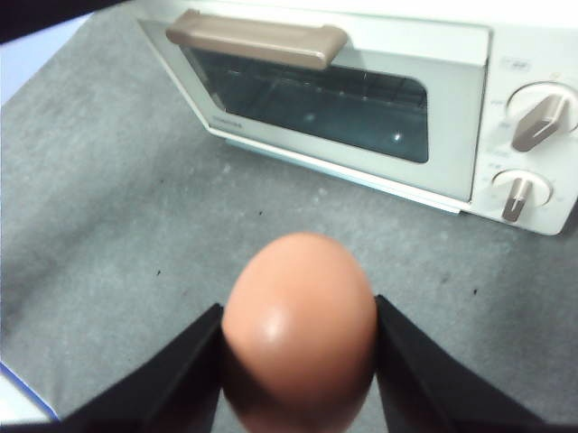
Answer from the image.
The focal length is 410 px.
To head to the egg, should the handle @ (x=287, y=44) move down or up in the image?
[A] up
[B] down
B
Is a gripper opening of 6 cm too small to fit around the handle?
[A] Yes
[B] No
B
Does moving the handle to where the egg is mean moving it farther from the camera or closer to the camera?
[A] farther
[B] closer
B
